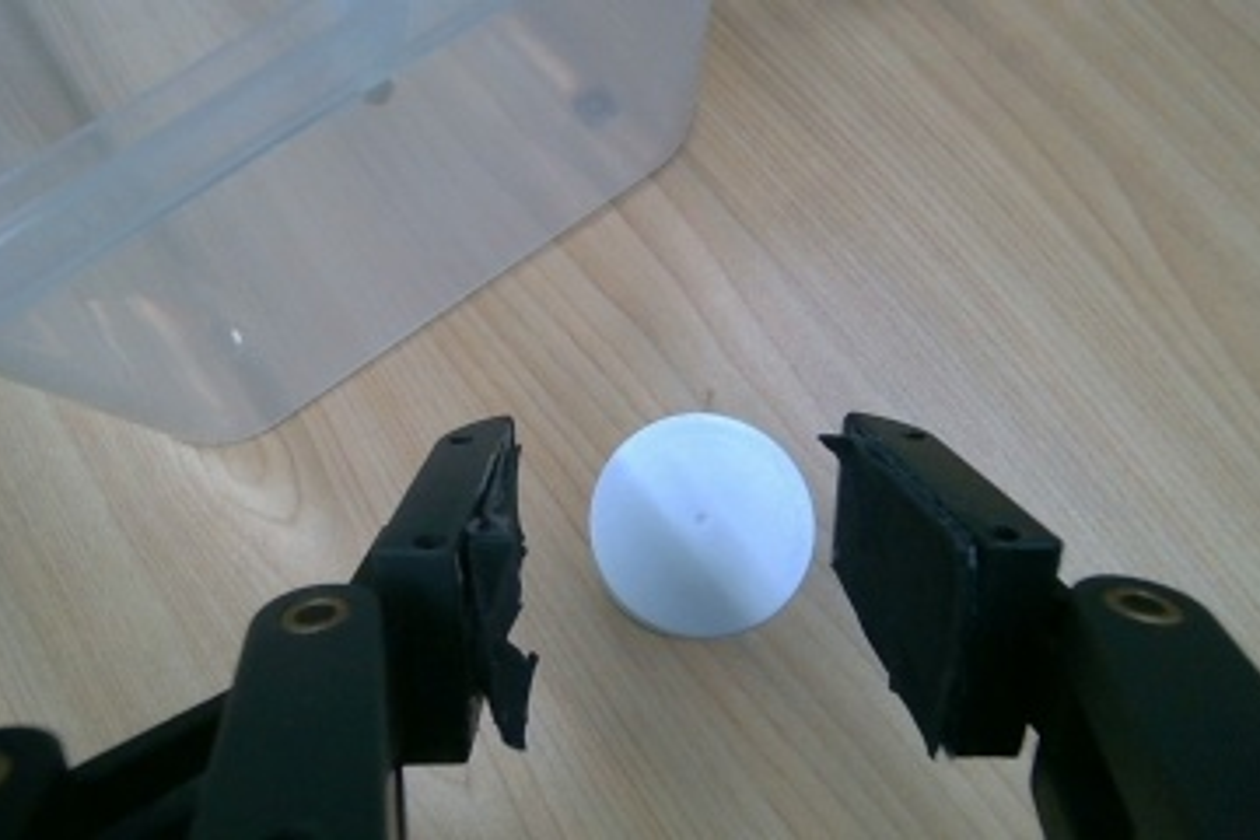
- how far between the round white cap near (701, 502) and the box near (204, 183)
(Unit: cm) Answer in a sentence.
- The box near (204, 183) lies at a distance from the round white cap near (701, 502) of about 9cm.
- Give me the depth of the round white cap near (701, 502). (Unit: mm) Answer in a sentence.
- The round white cap near (701, 502) has a depth from the camera of 134mm.
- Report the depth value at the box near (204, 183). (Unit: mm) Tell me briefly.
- The box near (204, 183) lies at roughly 111mm from the camera.
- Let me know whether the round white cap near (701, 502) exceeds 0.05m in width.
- nope
